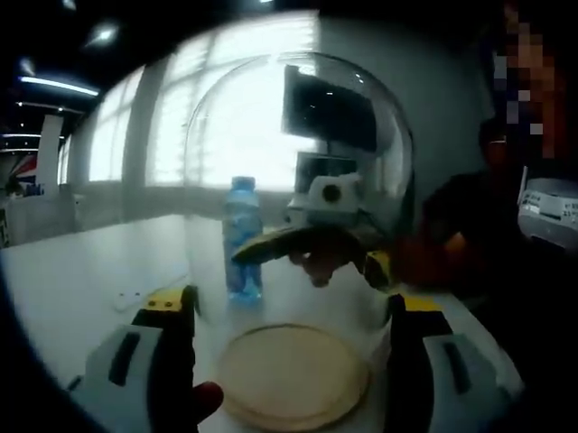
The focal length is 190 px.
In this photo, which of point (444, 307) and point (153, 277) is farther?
point (153, 277)

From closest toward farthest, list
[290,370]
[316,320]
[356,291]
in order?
[290,370]
[316,320]
[356,291]

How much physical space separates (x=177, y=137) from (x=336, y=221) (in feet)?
6.274

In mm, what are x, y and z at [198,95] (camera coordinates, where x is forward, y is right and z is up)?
(1454, -948, 1149)

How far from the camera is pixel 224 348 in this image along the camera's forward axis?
0.560 feet

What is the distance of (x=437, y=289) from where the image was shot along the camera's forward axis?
0.320 metres

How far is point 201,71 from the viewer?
4.643 feet

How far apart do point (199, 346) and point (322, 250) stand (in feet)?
0.703

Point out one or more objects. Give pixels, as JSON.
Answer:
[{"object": "blue Mizone bottle", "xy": [242, 239]}, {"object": "white table", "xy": [80, 262]}]

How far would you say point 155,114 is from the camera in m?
1.547

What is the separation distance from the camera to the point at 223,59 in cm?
136.9

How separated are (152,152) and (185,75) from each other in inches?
37.11

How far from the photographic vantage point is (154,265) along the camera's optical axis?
0.384 metres

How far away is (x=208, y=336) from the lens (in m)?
0.203

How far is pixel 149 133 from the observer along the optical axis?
158.1 cm

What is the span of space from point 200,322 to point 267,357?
0.427ft

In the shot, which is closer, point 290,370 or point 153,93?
point 290,370

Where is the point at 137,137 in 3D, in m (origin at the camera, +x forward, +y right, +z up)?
(1.619, -1.924, 0.908)
